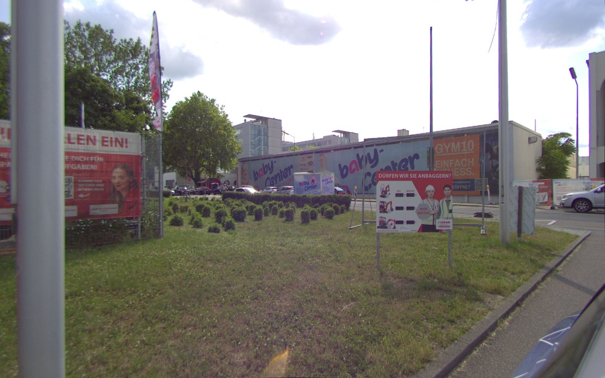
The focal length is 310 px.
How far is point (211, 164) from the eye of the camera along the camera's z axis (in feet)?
224

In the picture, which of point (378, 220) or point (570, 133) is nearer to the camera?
point (378, 220)

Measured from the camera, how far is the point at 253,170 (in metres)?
62.4

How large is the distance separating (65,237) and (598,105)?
34589mm

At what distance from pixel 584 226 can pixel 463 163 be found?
2182cm

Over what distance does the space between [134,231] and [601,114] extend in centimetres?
3361

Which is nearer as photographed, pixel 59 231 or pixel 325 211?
pixel 59 231

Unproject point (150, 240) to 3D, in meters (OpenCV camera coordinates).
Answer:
(-3.14, 1.13, 6.62)

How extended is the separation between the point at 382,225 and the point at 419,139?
3585 centimetres

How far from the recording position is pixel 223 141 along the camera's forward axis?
68.7 metres

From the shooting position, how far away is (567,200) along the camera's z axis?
1737 centimetres

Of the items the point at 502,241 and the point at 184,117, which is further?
the point at 184,117

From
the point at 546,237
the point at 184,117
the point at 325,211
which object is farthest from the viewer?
the point at 184,117

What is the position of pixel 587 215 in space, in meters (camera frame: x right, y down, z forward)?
(13.62, 1.36, 14.75)

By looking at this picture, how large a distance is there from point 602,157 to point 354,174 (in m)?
24.6

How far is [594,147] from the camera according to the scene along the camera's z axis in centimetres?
2492

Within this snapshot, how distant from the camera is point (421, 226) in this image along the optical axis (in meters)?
5.29

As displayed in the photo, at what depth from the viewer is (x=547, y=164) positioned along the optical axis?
3546 centimetres

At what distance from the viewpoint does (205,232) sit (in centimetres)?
810

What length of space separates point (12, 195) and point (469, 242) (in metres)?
9.25

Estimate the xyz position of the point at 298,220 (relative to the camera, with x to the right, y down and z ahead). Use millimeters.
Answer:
(5, 1346, 12297)

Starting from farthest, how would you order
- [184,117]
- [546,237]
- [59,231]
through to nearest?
[184,117], [546,237], [59,231]

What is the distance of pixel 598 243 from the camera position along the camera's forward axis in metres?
7.89
